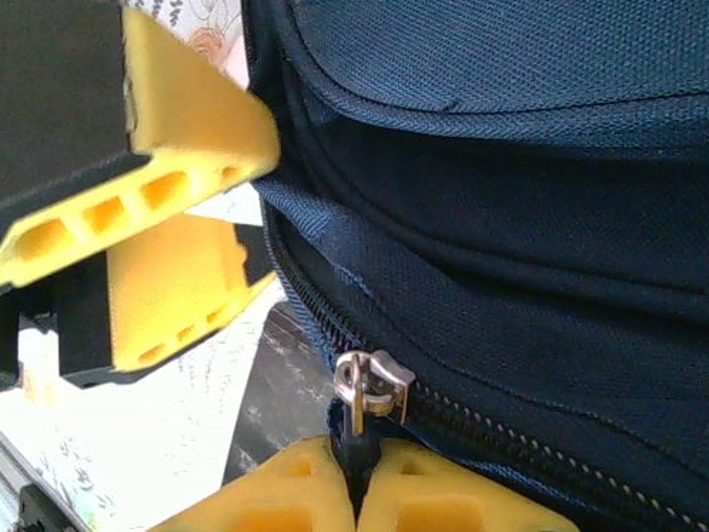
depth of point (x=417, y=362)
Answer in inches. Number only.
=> 3.8
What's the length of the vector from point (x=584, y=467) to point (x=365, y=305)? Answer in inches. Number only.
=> 1.8
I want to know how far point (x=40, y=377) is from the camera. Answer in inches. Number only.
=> 17.4
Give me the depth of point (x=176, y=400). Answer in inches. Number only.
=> 12.5
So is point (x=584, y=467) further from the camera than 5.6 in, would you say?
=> No
